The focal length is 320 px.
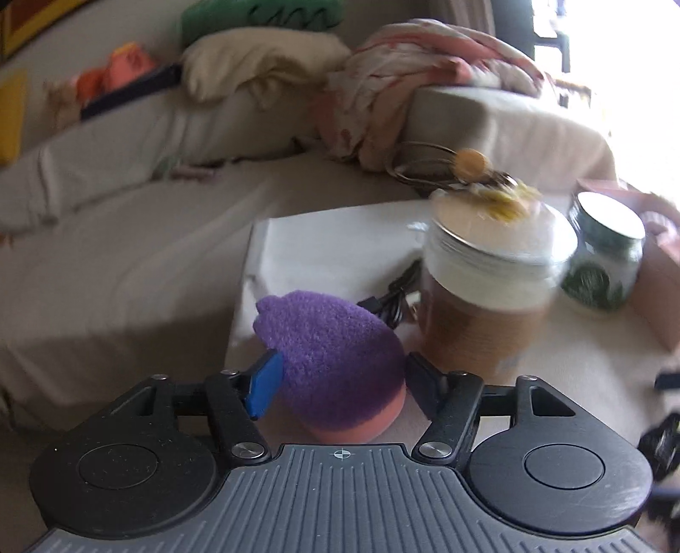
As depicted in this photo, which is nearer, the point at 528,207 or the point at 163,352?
the point at 528,207

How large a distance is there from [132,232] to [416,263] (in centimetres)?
55.1

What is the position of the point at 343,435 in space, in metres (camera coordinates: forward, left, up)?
(0.130, -0.001, -0.066)

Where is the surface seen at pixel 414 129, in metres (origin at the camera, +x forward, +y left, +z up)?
(0.530, -0.133, 0.284)

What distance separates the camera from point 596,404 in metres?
0.151

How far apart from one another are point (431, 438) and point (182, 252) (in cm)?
48.2

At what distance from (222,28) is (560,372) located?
38.85 inches

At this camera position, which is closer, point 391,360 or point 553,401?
point 553,401

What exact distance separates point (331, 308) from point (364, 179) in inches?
19.93

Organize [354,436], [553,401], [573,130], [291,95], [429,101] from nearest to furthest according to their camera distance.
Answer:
[553,401]
[354,436]
[573,130]
[429,101]
[291,95]

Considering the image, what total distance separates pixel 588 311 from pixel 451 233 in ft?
0.625

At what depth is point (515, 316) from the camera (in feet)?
0.422

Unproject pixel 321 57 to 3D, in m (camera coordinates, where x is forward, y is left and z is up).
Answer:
(0.689, 0.054, 0.597)

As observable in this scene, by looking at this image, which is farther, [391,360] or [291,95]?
[291,95]

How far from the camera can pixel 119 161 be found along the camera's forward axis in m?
0.746

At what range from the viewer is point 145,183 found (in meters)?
0.785

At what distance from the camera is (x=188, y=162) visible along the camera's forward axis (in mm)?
802

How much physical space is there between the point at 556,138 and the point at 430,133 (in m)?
0.207

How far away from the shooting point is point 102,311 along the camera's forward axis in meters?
0.381

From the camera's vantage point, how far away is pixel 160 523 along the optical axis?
3.7 centimetres

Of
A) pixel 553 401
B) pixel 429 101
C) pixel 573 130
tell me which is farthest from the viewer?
pixel 429 101

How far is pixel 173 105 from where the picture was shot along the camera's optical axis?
2.328ft

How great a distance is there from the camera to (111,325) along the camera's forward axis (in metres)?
0.370
